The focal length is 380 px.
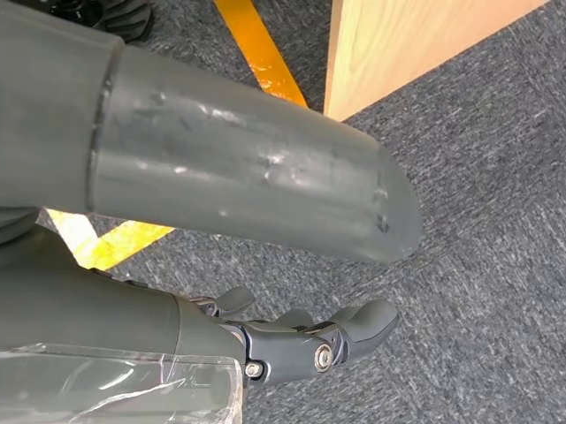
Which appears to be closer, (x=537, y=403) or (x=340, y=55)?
(x=340, y=55)

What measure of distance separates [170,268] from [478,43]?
729 millimetres

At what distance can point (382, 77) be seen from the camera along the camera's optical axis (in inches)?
22.48

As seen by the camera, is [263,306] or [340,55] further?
[263,306]

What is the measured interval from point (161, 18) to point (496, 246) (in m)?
0.775

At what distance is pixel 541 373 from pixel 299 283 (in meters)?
0.496

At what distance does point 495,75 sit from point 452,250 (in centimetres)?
34.3

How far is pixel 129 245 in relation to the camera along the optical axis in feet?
2.422

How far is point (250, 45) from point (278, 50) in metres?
0.053

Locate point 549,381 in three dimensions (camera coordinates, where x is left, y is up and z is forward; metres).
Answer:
(-0.512, -0.325, 0.702)

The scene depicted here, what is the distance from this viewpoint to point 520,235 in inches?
27.80

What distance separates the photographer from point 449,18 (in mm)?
470

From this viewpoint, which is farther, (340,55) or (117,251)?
(117,251)

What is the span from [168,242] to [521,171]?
2.248 ft

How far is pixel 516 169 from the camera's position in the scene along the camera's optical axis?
27.78 inches

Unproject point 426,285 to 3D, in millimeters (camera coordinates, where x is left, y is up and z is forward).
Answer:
(-277, -142, 719)

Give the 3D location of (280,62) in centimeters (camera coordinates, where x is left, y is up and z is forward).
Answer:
(0.3, 28.5, 72.6)

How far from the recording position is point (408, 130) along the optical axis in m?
0.715

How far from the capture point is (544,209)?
703mm

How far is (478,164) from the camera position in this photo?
2.327 feet

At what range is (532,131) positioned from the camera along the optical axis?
0.704 m
